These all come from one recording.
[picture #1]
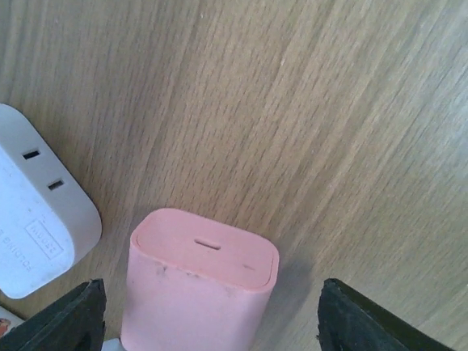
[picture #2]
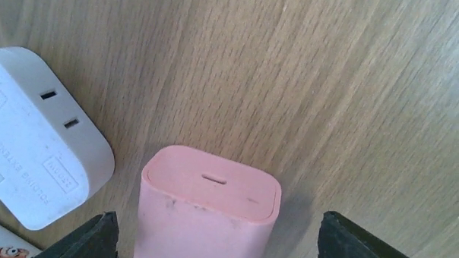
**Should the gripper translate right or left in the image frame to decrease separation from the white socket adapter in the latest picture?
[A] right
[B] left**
[B] left

